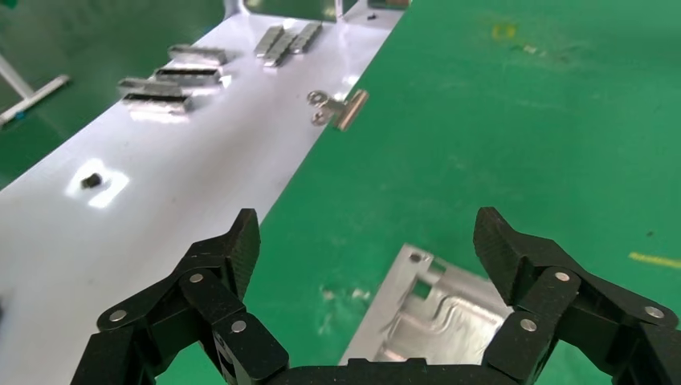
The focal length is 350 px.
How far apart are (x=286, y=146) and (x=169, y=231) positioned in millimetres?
169

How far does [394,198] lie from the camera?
30.0cm

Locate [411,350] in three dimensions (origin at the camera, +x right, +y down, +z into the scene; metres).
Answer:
(0.045, 0.100, 0.224)

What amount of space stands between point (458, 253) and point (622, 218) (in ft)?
0.45

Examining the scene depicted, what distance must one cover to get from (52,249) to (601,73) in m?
0.61

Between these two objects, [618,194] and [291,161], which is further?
[291,161]

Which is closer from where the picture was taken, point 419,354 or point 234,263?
point 234,263

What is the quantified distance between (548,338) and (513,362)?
0.01m

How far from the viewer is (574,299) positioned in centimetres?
9.6

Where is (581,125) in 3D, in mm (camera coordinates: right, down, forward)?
(236, -70, 341)

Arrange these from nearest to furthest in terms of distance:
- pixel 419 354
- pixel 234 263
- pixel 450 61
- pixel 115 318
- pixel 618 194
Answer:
pixel 115 318 < pixel 234 263 < pixel 419 354 < pixel 618 194 < pixel 450 61

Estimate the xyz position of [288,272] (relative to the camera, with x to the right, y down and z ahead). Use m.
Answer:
(-0.040, 0.057, 0.264)

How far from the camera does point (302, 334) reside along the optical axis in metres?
0.23

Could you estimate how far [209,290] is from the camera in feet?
0.33

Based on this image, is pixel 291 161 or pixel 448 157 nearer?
pixel 448 157

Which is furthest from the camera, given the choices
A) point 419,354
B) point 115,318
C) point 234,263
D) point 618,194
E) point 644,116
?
point 644,116

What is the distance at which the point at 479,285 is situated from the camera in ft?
0.81

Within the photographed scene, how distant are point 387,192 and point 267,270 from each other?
120 millimetres

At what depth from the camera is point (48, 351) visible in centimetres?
28.4

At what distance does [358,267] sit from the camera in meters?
0.26

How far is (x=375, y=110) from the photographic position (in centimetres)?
37.1

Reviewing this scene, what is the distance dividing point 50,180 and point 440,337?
46.1 centimetres

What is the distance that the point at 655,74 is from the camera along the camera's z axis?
1.253 feet
